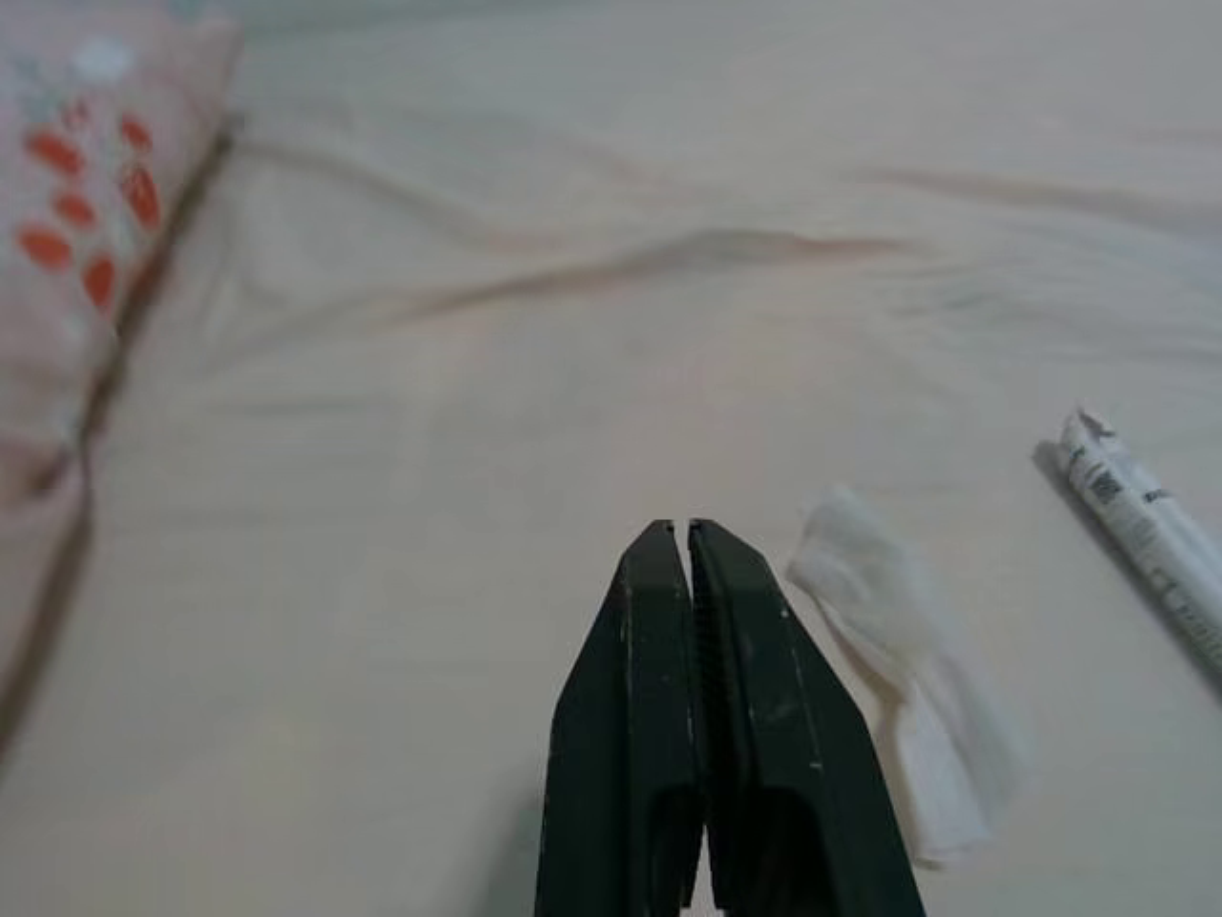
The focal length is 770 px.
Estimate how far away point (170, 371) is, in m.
0.323
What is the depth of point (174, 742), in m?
0.210
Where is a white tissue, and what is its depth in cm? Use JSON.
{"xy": [957, 746], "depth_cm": 19.2}
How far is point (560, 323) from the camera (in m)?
0.327
